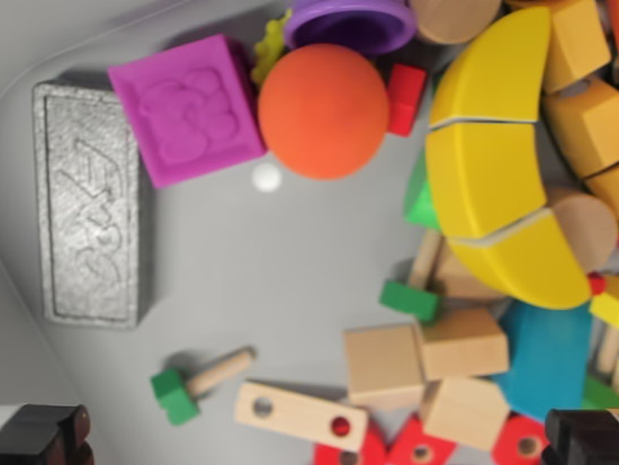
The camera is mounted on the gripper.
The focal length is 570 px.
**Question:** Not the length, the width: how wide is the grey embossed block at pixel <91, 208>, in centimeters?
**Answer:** Around 4.8 centimeters.

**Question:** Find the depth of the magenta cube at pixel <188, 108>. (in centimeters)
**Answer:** Around 24.8 centimeters.

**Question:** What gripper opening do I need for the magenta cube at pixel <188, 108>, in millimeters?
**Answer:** Around 56 millimeters.

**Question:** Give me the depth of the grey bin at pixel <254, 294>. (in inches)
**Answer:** Around 13.1 inches.

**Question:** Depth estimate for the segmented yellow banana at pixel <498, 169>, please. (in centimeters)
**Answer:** Around 24.7 centimeters.

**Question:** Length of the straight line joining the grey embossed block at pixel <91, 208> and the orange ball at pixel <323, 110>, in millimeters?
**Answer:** Around 132 millimeters.

